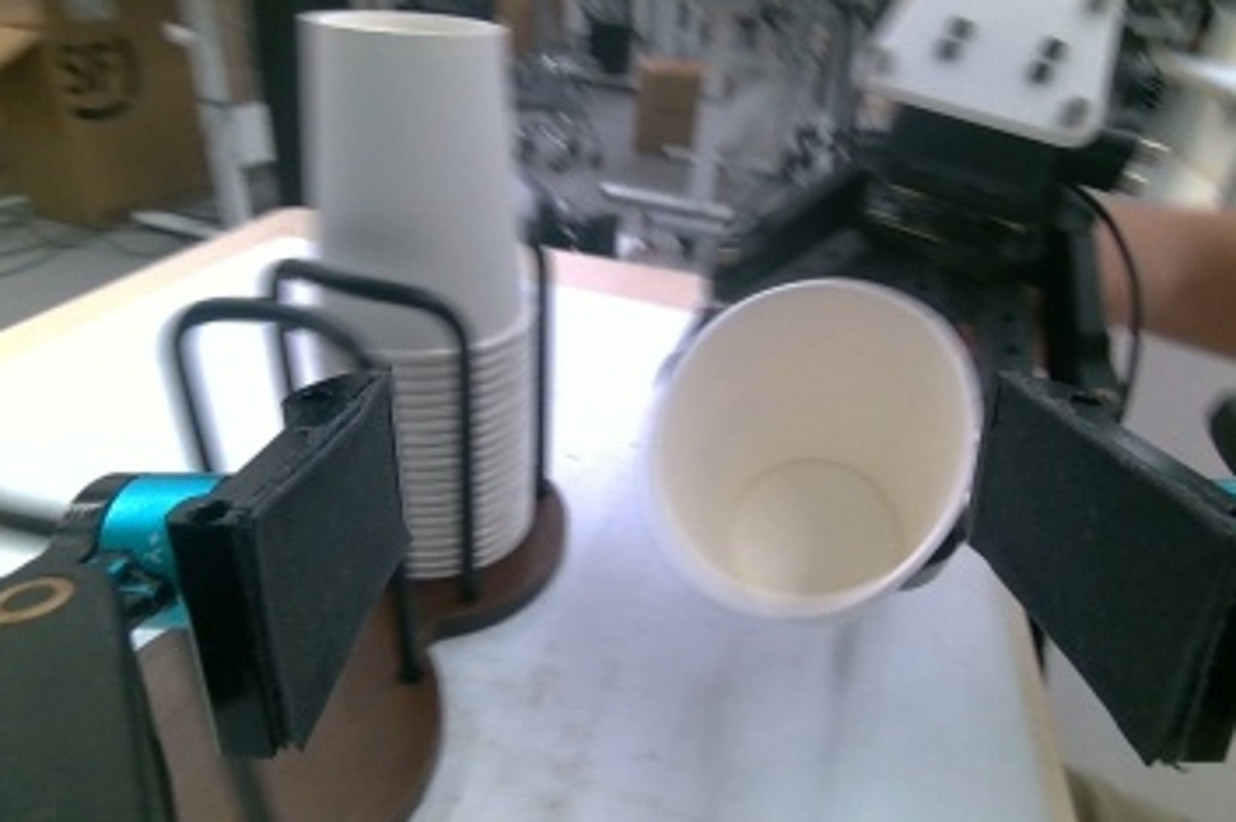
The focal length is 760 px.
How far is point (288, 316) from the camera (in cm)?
19.4
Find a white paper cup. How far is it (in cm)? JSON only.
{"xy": [404, 103], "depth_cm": 20.4}
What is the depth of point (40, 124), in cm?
199.8
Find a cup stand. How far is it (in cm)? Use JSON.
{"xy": [355, 781], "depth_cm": 21.0}
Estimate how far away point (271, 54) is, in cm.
124.3
